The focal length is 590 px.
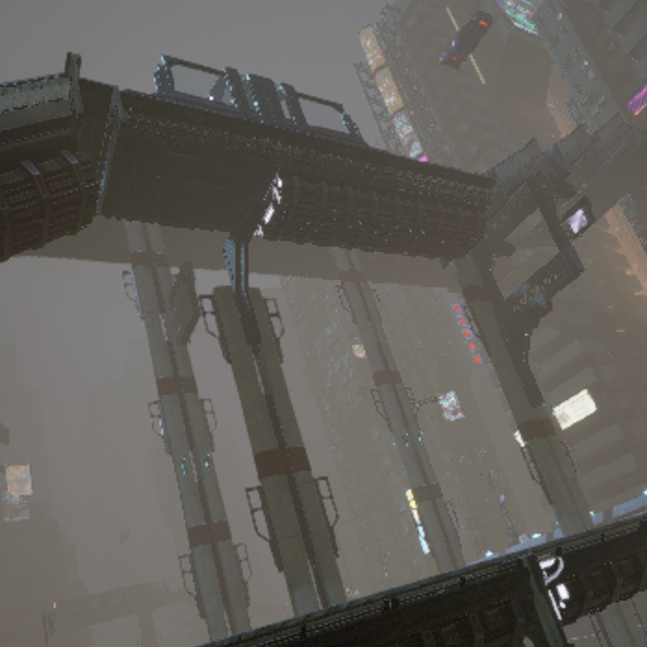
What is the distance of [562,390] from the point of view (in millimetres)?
57139

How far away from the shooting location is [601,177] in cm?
4761

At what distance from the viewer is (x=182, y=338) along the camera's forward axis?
118 feet

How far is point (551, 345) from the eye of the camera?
60111 mm

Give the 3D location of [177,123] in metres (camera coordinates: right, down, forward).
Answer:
(-5.03, -6.85, 22.98)

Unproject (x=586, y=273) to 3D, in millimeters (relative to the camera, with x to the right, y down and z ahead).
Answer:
(28718, -5223, 63499)

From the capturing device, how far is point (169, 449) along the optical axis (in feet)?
110

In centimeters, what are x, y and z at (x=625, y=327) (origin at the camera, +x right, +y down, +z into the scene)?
(3248, 50, 6141)

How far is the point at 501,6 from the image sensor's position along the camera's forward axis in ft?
242

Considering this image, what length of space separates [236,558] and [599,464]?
1545 inches

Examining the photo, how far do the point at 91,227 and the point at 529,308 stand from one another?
95.7 ft

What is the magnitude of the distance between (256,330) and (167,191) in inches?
248

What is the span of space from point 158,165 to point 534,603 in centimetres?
1966

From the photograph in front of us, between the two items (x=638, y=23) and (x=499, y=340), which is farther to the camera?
(x=638, y=23)

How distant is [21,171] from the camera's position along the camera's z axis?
19984 millimetres

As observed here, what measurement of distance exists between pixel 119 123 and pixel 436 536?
29556 millimetres

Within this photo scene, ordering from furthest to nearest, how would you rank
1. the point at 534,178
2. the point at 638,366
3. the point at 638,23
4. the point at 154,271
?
1. the point at 638,366
2. the point at 638,23
3. the point at 154,271
4. the point at 534,178

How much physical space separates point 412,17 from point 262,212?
2562 inches

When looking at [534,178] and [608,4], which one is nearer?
[534,178]

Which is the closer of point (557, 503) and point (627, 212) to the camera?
point (557, 503)

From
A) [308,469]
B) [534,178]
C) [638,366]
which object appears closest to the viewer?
[308,469]

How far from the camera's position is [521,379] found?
107ft

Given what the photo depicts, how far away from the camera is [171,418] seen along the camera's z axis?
34.3 m
